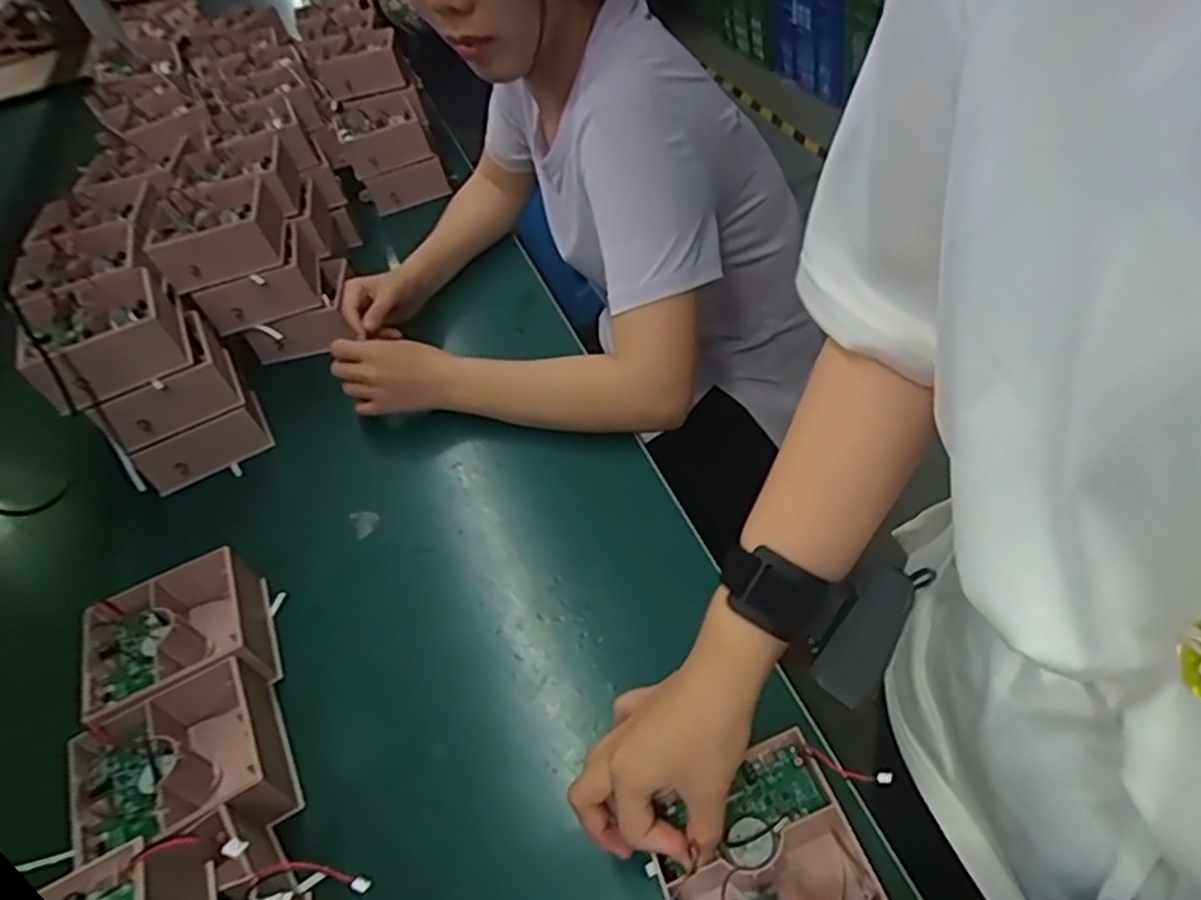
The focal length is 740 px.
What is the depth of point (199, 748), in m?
0.436
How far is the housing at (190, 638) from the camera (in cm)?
52.6
